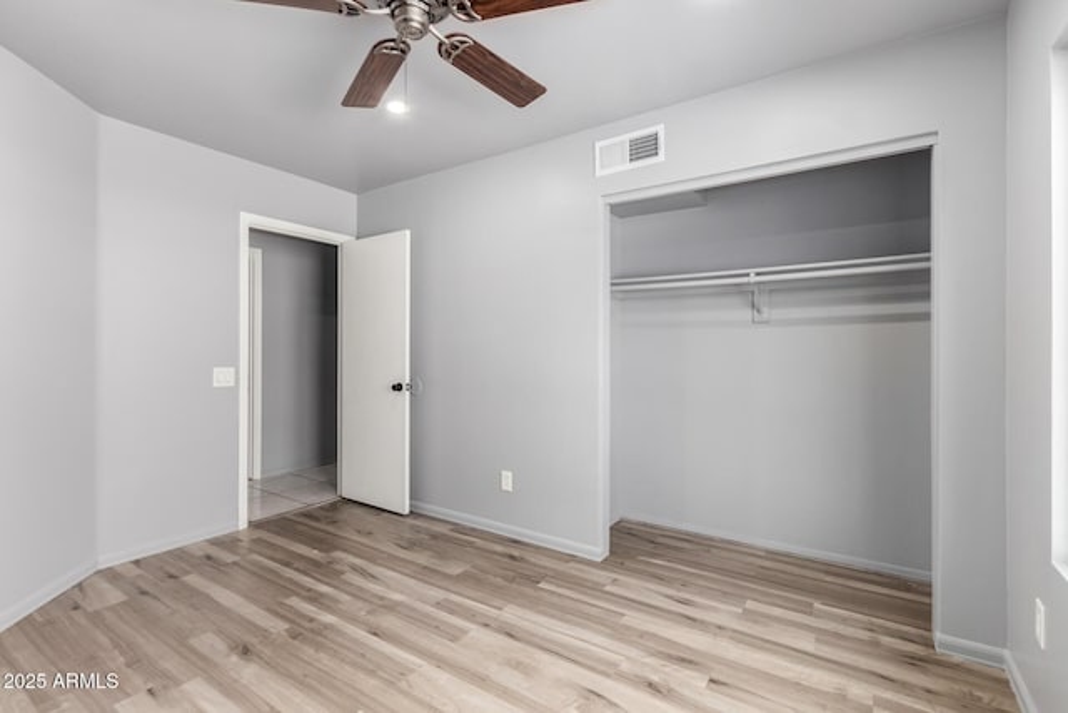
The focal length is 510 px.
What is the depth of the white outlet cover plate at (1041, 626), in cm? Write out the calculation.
Endpoints: (1040, 598), (1040, 649)
Physical span: about 15.4 cm
Apparent span = 649 - 598 = 51 px
Distance = focal length * physical span / apparent span = 510 * 15.4 / 51 = 154.0 cm
